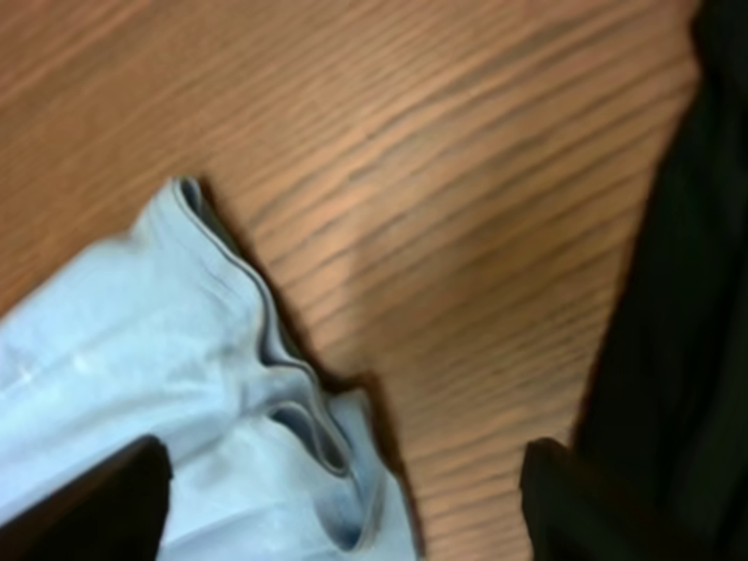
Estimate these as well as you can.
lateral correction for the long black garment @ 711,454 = Right.
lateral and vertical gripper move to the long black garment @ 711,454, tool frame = 13.1 centimeters to the right / 6.1 centimeters down.
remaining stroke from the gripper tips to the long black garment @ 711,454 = 6.6 centimeters.
